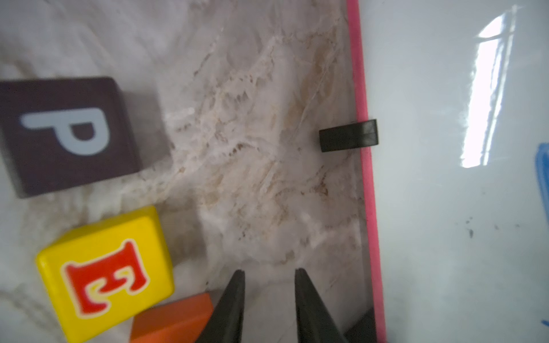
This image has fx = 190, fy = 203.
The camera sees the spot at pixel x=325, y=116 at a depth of 13cm.
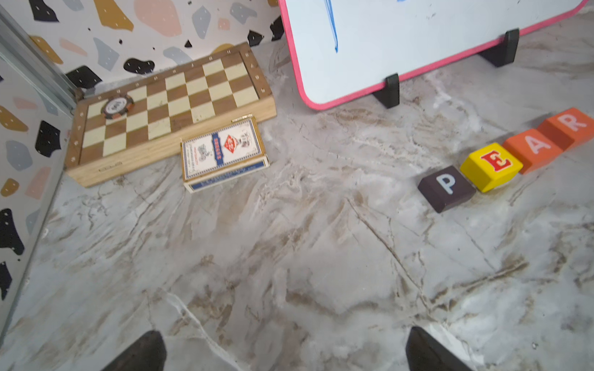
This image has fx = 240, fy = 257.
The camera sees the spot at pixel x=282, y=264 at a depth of 20cm.
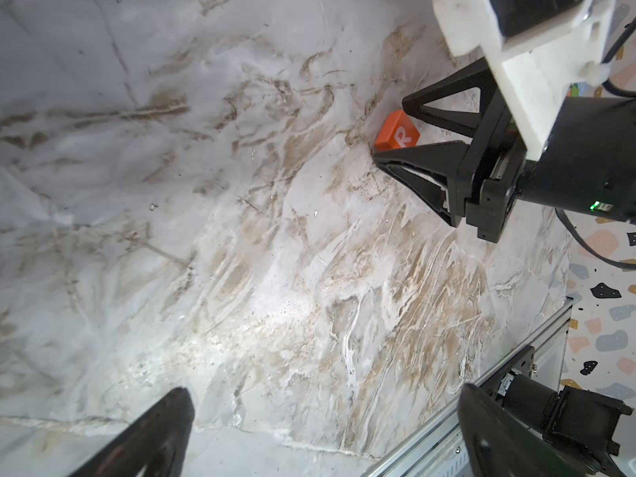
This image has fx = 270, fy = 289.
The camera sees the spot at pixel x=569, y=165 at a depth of 14cm.
